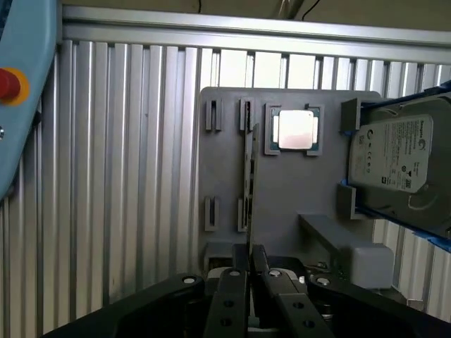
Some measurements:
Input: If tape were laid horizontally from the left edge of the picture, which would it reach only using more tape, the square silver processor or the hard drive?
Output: the hard drive
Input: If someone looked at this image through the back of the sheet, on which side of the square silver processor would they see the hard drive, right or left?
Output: left
